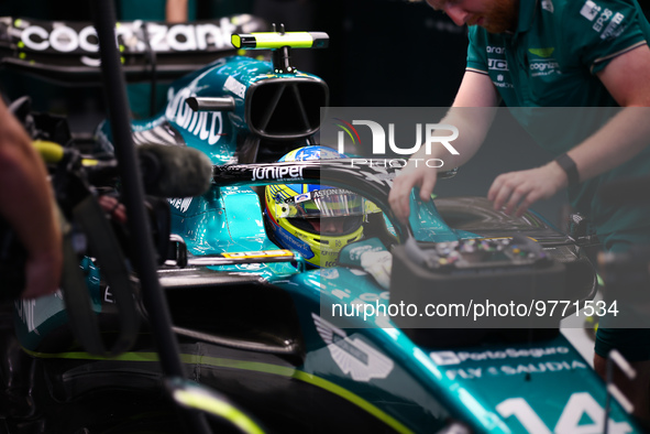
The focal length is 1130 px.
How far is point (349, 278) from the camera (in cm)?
252.1
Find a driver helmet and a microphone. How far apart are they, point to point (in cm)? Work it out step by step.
Driver helmet: at (314, 213), depth ≈ 296.4 cm
Microphone: at (162, 171), depth ≈ 202.0 cm
Difference in the image plane ≈ 27.2 cm
Depth difference = 296.4 - 202.0 = 94.4 cm
Distance = √(difference in the image plane² + depth difference²) = √(27.2² + 94.4²) = 98.2 cm
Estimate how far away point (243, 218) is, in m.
3.106
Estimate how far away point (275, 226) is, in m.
3.024
